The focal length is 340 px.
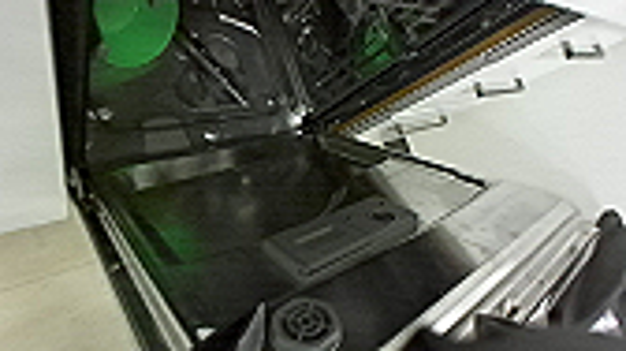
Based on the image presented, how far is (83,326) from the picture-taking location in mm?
743

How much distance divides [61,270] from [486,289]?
84.7 cm

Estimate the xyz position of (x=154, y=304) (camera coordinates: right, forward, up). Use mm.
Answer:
(-155, 330, -126)

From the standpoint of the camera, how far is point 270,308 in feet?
0.908

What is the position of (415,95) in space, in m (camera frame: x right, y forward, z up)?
(0.215, 0.710, 0.169)

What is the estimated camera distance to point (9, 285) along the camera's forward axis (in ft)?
2.259

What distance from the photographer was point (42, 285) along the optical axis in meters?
0.720

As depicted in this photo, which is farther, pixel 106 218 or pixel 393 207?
pixel 106 218

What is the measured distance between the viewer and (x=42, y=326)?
0.703 meters

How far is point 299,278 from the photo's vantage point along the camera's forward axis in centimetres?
33.1

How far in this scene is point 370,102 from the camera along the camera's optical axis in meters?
0.790

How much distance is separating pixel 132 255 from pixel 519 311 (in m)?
0.402

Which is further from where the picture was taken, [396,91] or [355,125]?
[355,125]

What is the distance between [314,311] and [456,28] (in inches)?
22.40

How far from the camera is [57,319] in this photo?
719 mm

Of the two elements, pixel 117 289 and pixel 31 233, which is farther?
pixel 31 233

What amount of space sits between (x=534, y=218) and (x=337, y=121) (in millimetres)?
550

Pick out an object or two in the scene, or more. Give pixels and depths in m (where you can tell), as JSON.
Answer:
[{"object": "lime-green bowl", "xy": [136, 28]}, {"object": "open door", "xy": [307, 233], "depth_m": 0.397}]
